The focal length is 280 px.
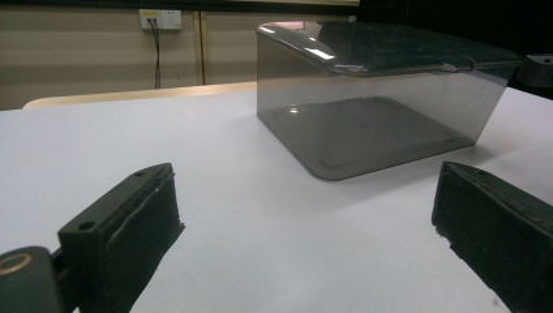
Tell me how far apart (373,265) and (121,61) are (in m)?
1.418

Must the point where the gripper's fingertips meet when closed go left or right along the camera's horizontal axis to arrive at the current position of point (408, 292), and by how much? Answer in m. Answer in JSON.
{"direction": "right", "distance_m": 0.067}

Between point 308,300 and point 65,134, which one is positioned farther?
point 65,134

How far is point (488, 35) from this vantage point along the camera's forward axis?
3.702 ft

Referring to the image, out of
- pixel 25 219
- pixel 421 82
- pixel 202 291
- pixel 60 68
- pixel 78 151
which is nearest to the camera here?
pixel 202 291

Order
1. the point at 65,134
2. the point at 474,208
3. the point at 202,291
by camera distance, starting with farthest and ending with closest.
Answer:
1. the point at 65,134
2. the point at 202,291
3. the point at 474,208

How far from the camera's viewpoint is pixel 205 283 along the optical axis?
0.160 metres

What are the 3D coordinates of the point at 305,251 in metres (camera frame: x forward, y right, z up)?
(0.184, 0.019, -0.061)

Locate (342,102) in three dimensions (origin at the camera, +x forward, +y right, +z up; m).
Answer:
(0.211, 0.049, 0.041)

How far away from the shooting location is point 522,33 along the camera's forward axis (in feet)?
3.369

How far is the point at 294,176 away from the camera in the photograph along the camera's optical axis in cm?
25.2

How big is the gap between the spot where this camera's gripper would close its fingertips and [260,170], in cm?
14.5

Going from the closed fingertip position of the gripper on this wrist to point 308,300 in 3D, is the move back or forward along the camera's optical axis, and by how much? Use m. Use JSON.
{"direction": "forward", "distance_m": 0.042}

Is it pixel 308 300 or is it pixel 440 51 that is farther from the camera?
pixel 440 51

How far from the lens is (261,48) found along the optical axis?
29.8 centimetres

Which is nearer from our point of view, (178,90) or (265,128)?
(265,128)

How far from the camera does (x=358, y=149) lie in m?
0.239

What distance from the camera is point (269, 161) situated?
0.883 feet

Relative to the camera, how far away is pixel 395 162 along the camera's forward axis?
0.272 metres

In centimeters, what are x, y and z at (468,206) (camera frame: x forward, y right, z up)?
(7.6, 5.2, -1.3)

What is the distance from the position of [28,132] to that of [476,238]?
370 millimetres

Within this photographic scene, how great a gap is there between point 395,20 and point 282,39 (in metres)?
1.359

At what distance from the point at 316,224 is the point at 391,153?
0.363 ft

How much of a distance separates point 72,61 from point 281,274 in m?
1.422

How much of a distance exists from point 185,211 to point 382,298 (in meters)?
0.140

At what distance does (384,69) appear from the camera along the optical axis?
8.02 inches

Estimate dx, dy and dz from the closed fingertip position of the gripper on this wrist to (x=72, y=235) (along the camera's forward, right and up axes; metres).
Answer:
(-0.057, -0.051, -0.008)
